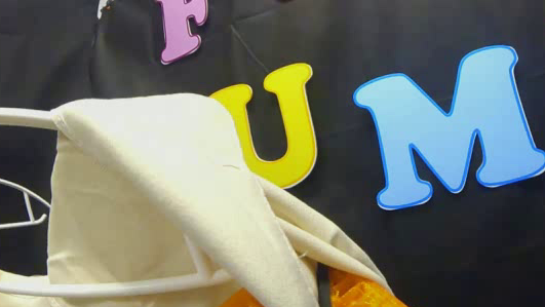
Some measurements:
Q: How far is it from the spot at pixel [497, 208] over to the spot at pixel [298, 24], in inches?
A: 26.1 inches
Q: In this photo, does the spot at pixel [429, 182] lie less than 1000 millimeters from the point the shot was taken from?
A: yes
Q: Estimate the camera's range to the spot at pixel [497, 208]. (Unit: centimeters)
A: 53.4 centimeters
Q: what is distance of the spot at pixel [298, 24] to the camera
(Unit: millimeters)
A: 749 millimeters
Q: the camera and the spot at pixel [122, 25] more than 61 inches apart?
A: no
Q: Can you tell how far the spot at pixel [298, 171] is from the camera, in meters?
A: 0.744 meters
